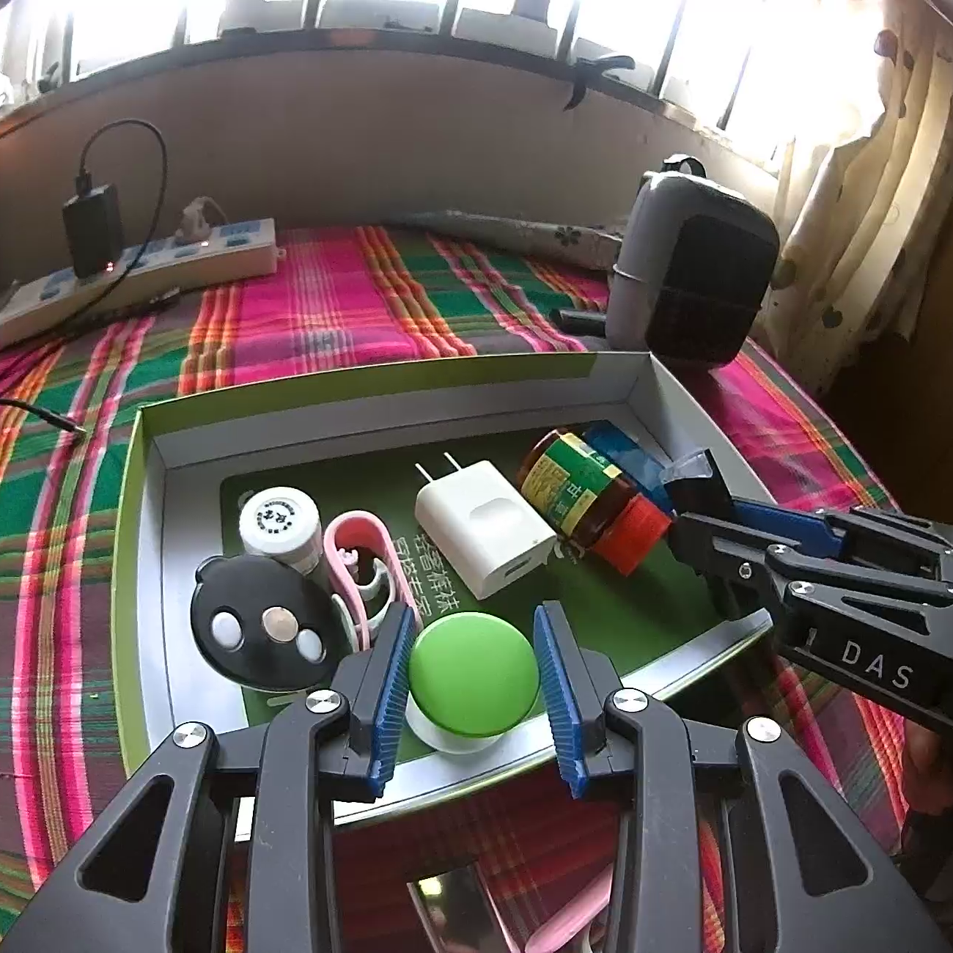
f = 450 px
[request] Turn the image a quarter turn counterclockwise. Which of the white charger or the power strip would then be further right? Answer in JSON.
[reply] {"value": "the white charger"}
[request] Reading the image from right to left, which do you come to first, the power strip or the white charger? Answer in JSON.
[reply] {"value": "the white charger"}
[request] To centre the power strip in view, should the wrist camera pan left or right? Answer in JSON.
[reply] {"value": "left"}
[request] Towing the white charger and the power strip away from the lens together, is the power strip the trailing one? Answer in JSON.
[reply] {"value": "no"}
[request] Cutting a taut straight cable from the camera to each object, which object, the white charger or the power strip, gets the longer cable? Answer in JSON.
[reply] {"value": "the power strip"}
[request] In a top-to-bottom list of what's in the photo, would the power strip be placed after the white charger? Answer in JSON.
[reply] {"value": "no"}
